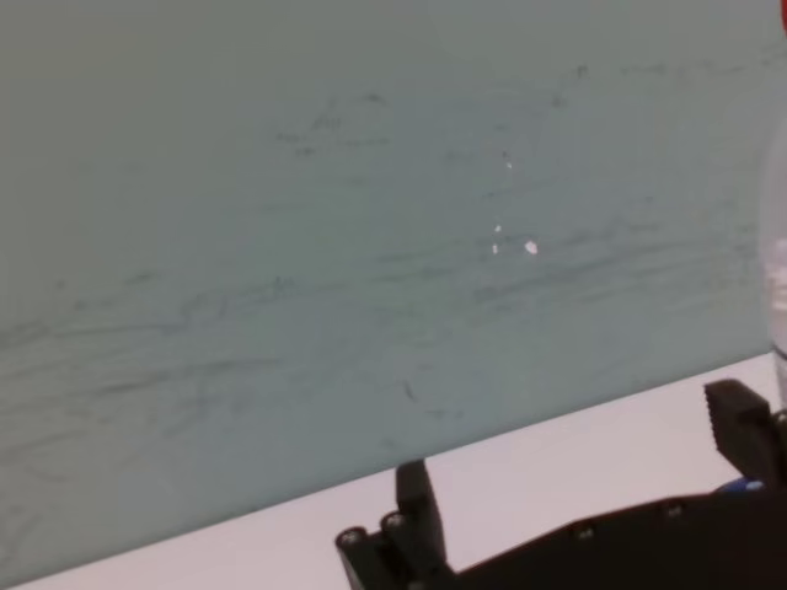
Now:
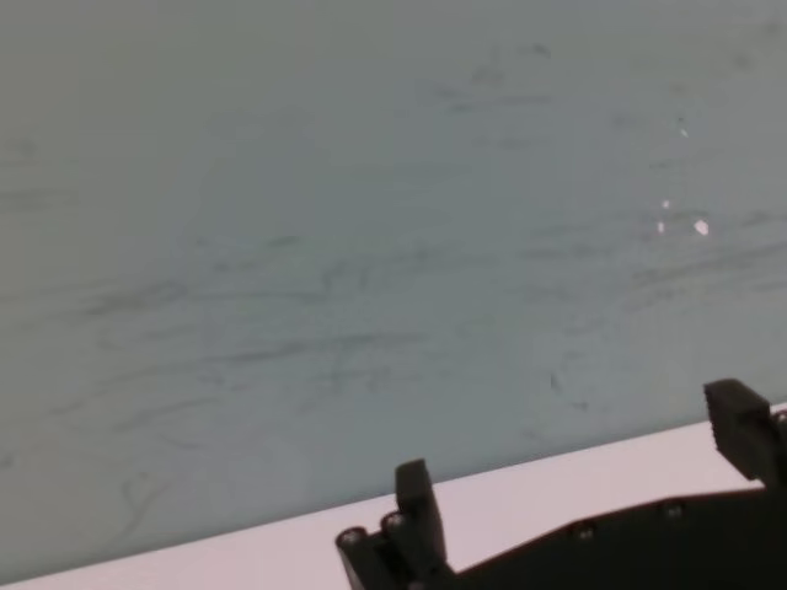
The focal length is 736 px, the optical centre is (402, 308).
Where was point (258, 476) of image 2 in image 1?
[131, 502]
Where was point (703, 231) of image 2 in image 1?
[533, 251]
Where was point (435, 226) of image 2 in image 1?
[289, 257]
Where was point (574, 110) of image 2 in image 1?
[409, 148]
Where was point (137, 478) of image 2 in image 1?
[10, 512]
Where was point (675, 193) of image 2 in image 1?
[506, 218]
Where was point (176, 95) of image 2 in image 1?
[28, 147]
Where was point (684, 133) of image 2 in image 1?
[509, 165]
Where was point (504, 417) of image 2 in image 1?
[366, 429]
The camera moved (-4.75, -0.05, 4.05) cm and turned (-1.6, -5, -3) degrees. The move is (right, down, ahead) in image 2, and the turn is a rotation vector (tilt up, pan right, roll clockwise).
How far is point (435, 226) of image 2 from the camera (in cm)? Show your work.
In image 1: (289, 257)
Lens distortion: small
Without the rotation = (289, 257) rotated by (1.6, 5, 3) degrees = (357, 233)
Parallax in x = 357 - 435 = -78 px
Pixels from centre = 357 - 402 = -45 px
Depth = (focal length * move right - pixels from centre * move ahead) / parallax = (736 * (-4.75) - (-45) * 4.05) / (-78) = (-3496 - (-182.25)) / (-78) = -3313.75 / (-78) = 42.5 cm
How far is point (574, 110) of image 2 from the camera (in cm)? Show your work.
In image 1: (409, 148)
Lens distortion: small
Without the rotation = (409, 148) rotated by (1.6, 5, 3) degrees = (483, 128)
Parallax in x = 483 - 574 = -91 px
Pixels from centre = 483 - 402 = 81 px
Depth = (focal length * move right - pixels from centre * move ahead) / parallax = (736 * (-4.75) - 81 * 4.05) / (-91) = (-3496 - 328.05) / (-91) = -3824.05 / (-91) = 42.0 cm
